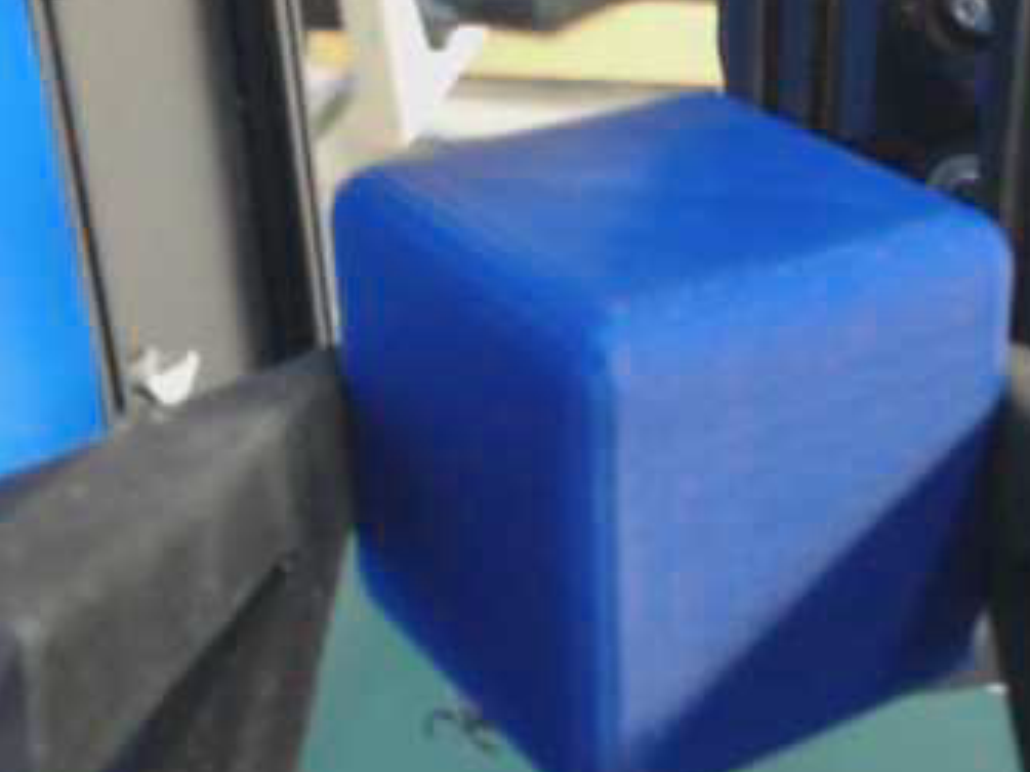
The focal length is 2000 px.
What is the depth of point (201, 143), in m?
0.711
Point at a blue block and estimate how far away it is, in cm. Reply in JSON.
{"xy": [674, 355], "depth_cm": 12.3}
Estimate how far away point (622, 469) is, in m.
0.124
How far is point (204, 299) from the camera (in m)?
0.725
